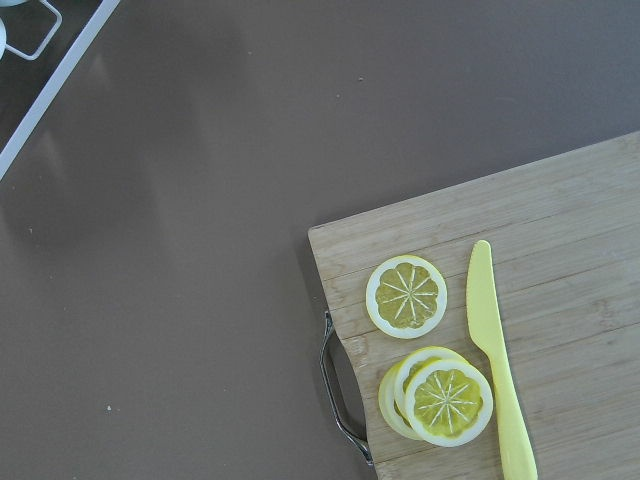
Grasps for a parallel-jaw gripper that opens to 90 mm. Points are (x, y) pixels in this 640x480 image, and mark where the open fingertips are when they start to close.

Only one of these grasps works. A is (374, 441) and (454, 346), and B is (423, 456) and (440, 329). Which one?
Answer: B

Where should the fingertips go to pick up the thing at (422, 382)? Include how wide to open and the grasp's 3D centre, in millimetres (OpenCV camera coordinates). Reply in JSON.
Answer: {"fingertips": [[381, 437], [479, 352]], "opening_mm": 90, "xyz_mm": [76, 106, 323]}

